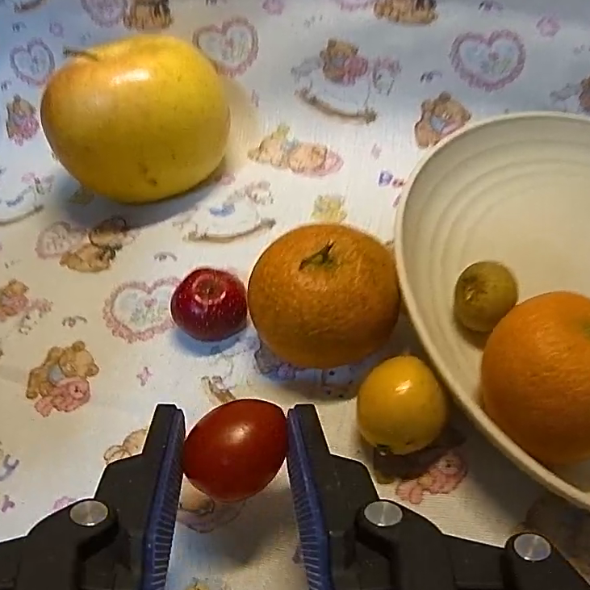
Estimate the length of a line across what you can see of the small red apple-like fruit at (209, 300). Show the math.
Real span ~ 2.6 cm
Edge pixels: (209, 268), (209, 341)
Span in the image = 341 - 268 = 73 px
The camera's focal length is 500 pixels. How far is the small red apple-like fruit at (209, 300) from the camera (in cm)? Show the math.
Distance from the camera = focal length * real span / span in the image = 500 * 2.6 / 73 = 17.8 cm
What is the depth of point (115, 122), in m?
0.195
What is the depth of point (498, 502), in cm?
12.4
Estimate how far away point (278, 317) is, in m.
0.150
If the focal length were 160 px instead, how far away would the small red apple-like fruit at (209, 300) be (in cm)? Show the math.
Distance from the camera = focal length * real span / span in the image = 160 * 2.6 / 73 = 5.7 cm
